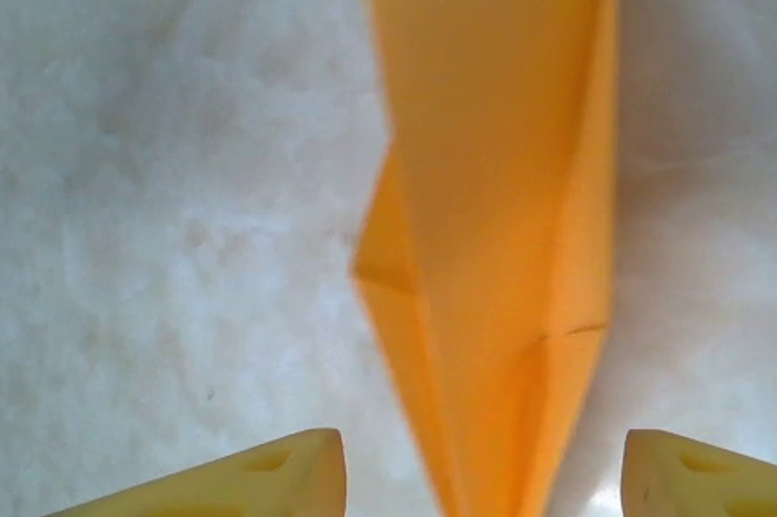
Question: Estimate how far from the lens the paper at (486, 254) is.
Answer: 15.2 cm

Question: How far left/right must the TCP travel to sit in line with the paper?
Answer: Right by 0.1 cm

